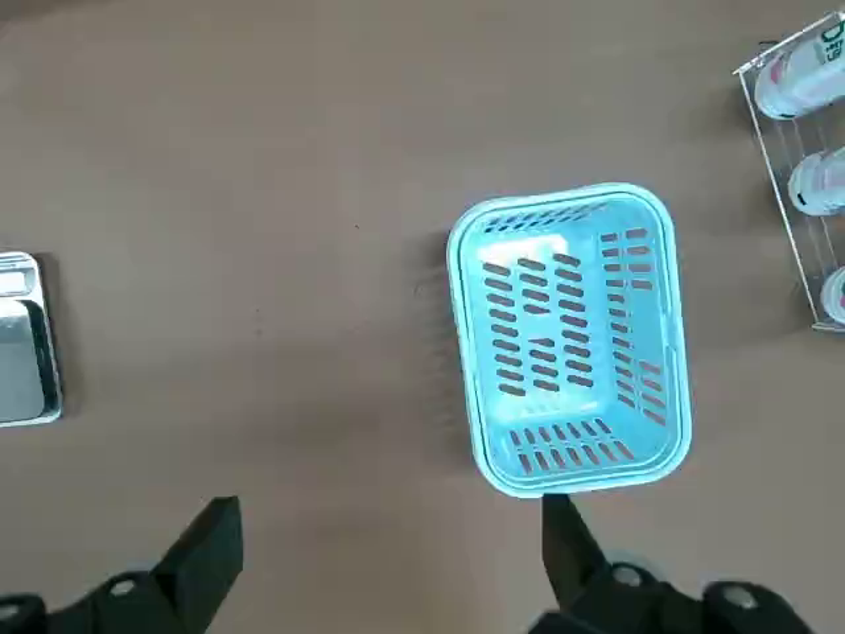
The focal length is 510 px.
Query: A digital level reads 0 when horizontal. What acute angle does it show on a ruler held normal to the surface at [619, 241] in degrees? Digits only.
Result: 4
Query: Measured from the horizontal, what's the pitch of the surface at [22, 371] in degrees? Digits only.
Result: 1
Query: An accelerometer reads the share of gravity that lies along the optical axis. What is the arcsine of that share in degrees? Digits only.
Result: 85
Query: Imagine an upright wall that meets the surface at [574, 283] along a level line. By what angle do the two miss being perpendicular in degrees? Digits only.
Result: 2
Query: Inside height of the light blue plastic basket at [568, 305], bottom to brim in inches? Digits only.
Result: 5.8
